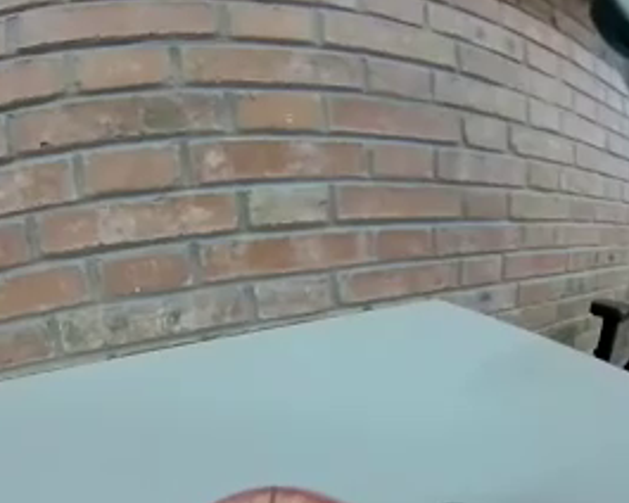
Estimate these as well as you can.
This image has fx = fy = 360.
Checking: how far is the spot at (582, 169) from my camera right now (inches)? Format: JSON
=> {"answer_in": 29.5}
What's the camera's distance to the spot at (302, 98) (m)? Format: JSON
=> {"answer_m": 0.459}
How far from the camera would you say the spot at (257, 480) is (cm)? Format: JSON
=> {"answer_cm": 19.3}
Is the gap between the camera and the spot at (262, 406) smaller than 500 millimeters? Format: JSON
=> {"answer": true}
